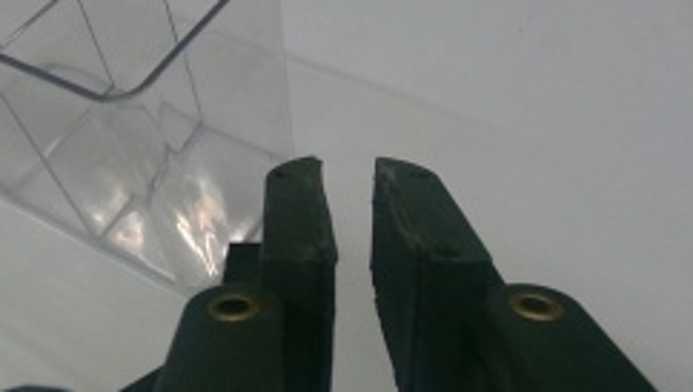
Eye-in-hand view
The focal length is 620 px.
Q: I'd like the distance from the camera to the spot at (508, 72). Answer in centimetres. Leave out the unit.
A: 24.0
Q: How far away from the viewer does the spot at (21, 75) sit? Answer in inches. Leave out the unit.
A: 4.9
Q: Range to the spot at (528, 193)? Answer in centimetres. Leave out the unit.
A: 20.8
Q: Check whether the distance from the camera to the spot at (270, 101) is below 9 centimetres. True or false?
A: False
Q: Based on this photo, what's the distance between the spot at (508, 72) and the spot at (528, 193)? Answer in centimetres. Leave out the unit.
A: 5.6
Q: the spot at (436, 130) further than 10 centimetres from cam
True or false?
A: True
